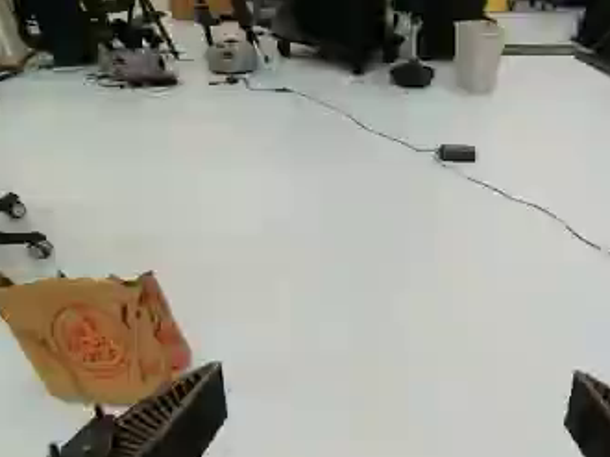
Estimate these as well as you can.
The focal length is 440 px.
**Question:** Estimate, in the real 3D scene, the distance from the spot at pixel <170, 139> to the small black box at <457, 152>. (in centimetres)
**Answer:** Approximately 152 centimeters

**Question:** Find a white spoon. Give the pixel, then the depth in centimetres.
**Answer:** White spoon not visible

